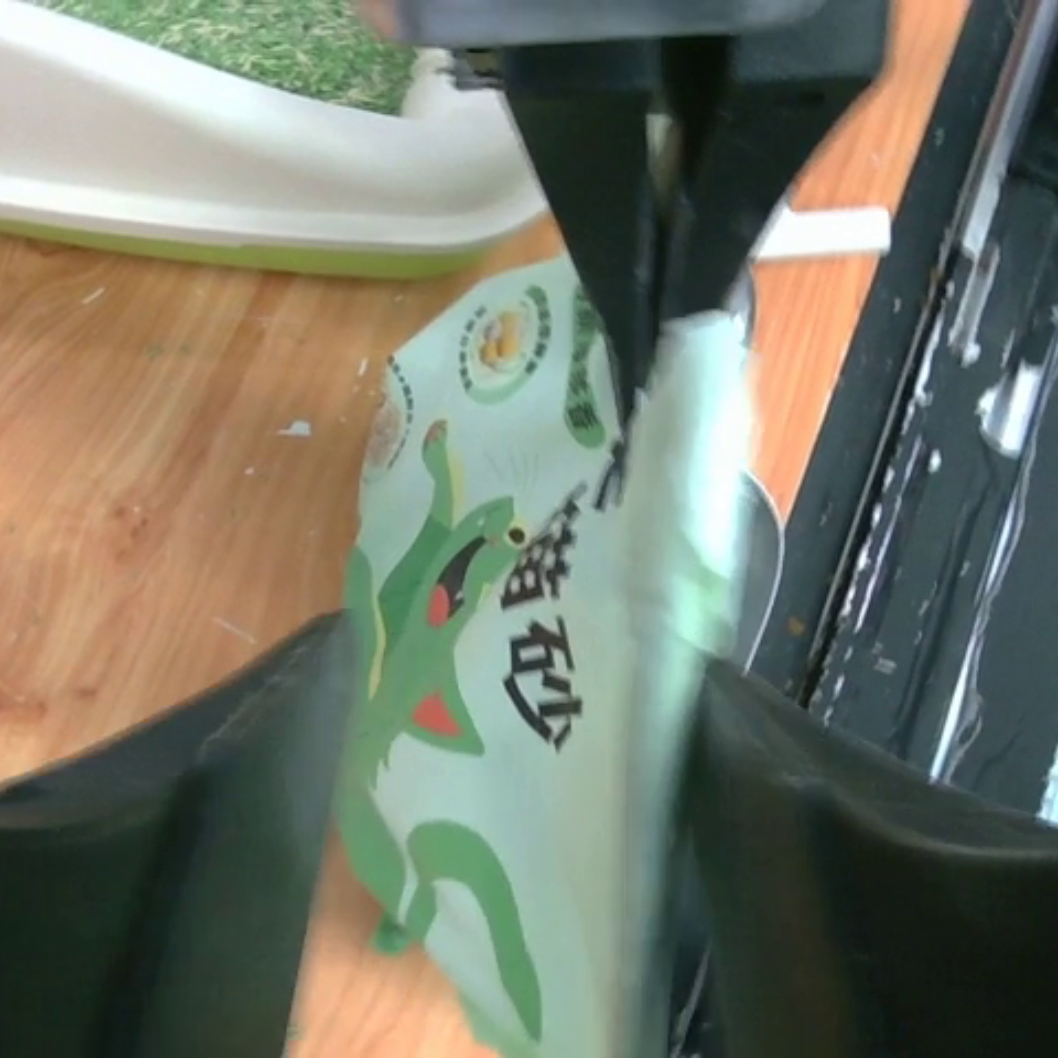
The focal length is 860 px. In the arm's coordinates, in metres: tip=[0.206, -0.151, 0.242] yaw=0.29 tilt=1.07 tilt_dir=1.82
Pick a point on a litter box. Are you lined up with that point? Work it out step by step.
Litter box: at (3, 115)
Going straight down, the gripper lands at: (496, 660)
Gap right in the picture ≈ -0.168 m
Gap up in the picture ≈ 0.179 m
Picture right, in the arm's axes = (cos(yaw), sin(yaw)) = (cos(0.29), sin(0.29)) = (0.958, 0.286)
Picture up, in the arm's axes = (-sin(yaw), cos(yaw)) = (-0.286, 0.958)
Move = gap right × picture right + gap up × picture up = -0.168 × (0.958, 0.286) + 0.179 × (-0.286, 0.958) = (-0.212, 0.123) m
Target = tip + move = (0.206, -0.151) + (-0.212, 0.123) = (-0.006, -0.028) m
Distance to move = √((-0.212)² + 0.123²) = 0.245 m
Lined up (within 0.02 m)? 0.245 ≥ 0.02, so no
